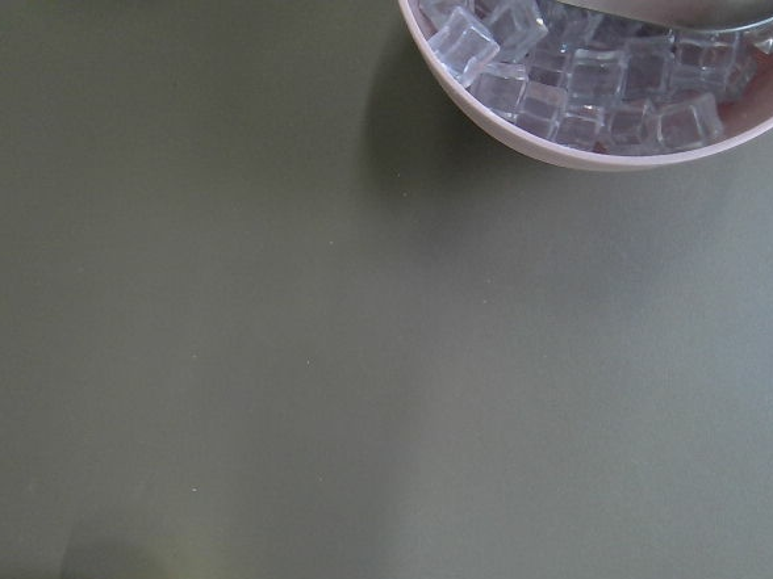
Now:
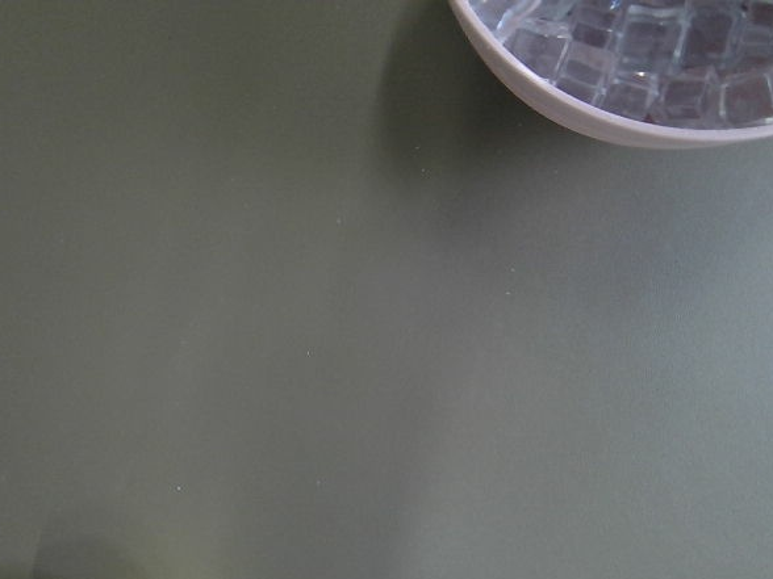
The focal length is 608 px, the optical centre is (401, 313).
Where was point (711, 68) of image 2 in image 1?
[648, 101]
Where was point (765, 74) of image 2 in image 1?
[691, 105]
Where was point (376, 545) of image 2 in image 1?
[376, 534]
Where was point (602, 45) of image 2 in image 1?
[555, 83]
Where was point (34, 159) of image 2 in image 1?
[54, 197]
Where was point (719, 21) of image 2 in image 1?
[653, 61]
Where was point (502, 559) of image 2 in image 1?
[490, 542]
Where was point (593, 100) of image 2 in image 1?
[549, 131]
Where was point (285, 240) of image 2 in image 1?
[284, 262]
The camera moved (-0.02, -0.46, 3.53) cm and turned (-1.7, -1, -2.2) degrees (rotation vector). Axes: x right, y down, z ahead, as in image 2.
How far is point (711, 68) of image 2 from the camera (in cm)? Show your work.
Same point in image 1: (648, 101)
Lens distortion: small
With the camera's turn undone = (648, 101) rotated by (1.7, 1, 2.2) degrees = (672, 89)
Shift in x = 672 - 711 = -39 px
Pixels from centre = 672 - 401 = 271 px
Depth = (focal length * move right - pixels from centre * move ahead) / shift = (608 * (-0.02) - 271 * 3.53) / (-39) = (-12.16 - 956.63) / (-39) = -968.79 / (-39) = 24.8 cm
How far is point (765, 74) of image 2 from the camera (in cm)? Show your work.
Same point in image 1: (691, 105)
Lens distortion: small
With the camera's turn undone = (691, 105) rotated by (1.7, 1, 2.2) degrees = (716, 94)
Shift in x = 716 - 765 = -49 px
Pixels from centre = 716 - 401 = 315 px
Depth = (focal length * move right - pixels from centre * move ahead) / shift = (608 * (-0.02) - 315 * 3.53) / (-49) = (-12.16 - 1111.95) / (-49) = -1124.11 / (-49) = 22.9 cm
